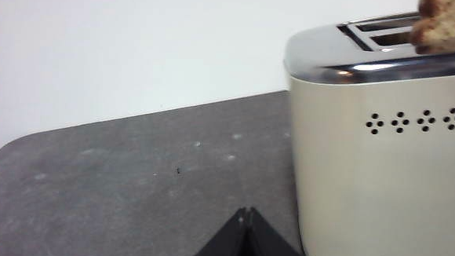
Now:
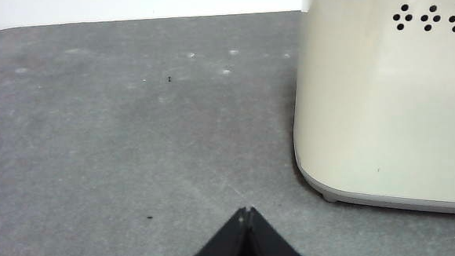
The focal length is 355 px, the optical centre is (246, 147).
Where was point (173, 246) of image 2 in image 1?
out of view
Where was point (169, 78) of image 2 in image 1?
[177, 170]
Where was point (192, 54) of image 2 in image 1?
[198, 143]
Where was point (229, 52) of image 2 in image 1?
[233, 137]
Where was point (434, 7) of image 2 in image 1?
[401, 113]
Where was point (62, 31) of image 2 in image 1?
[78, 133]
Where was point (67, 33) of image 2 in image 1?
[83, 134]
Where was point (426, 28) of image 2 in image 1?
[398, 131]
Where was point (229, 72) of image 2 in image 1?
[234, 158]
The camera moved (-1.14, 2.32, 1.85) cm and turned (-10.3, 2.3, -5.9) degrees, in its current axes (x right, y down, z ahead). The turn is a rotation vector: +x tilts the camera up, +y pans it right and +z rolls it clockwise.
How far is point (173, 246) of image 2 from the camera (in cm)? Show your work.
In image 1: out of view, so can't triangulate
Depth by eye: about 25.4 cm
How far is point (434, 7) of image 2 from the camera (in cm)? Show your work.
In image 1: (401, 113)
Lens distortion: small
With the camera's turn undone = (401, 113) rotated by (10.3, -2.3, 5.9) degrees = (395, 64)
Disparity in y = 64 - 7 = 57 px
Pixels from centre = 64 - 147 = -83 px
Depth = (focal length * move down - pixels from centre * move ahead) / disparity = (355 * 2.32 - (-83) * 1.85) / 57 = (823.6 - (-153.55)) / 57 = 977.15 / 57 = 17.1 cm
